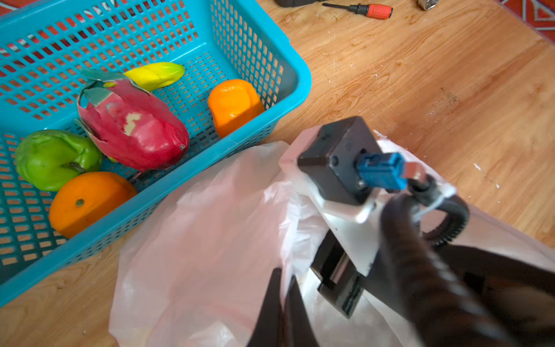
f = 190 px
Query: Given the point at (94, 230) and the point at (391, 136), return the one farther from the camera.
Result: The point at (391, 136).
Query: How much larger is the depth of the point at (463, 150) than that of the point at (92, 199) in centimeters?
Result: 8.1 cm.
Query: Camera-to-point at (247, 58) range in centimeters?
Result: 26.6 cm.
